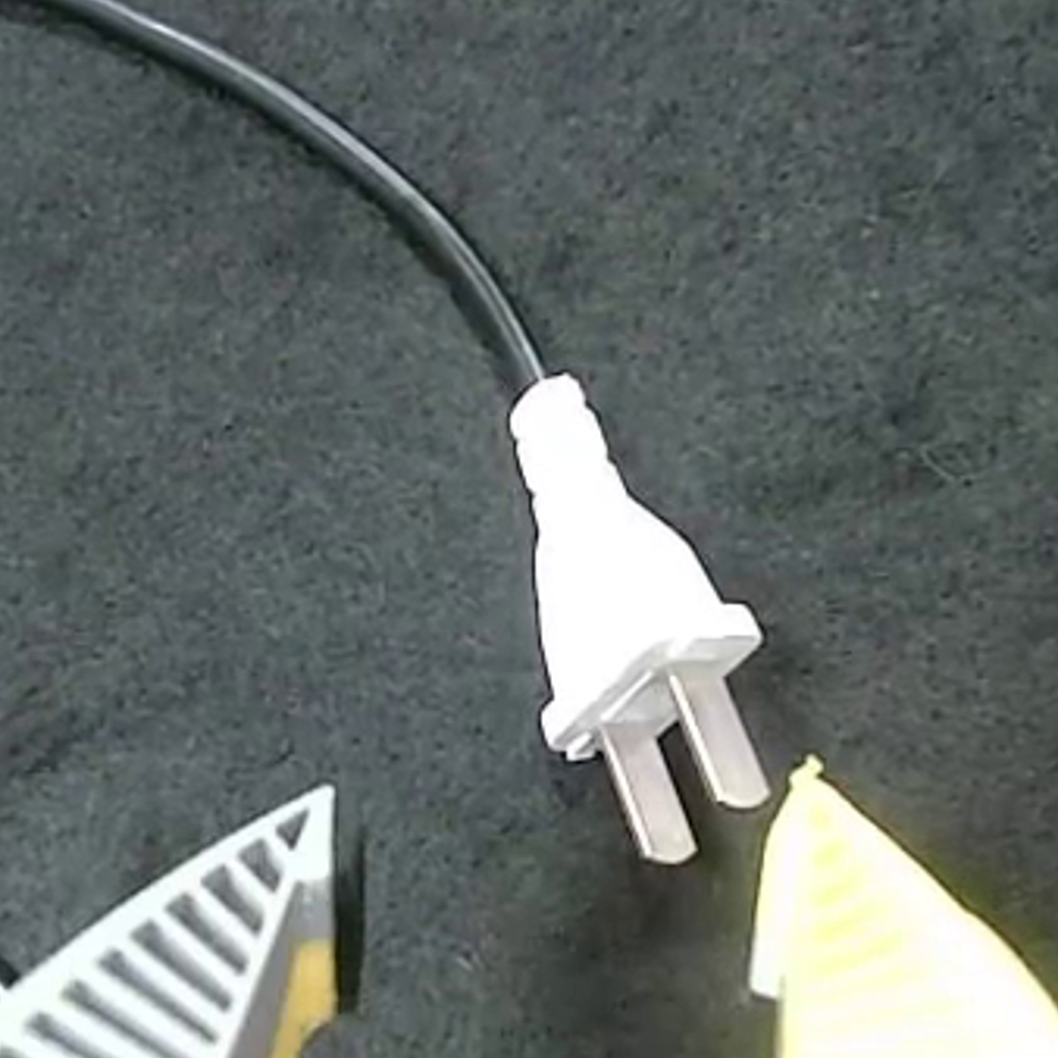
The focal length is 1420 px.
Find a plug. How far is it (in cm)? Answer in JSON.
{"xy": [643, 643], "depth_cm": 13.8}
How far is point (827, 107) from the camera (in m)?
0.170
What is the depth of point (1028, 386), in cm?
15.6
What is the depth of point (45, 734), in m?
0.167
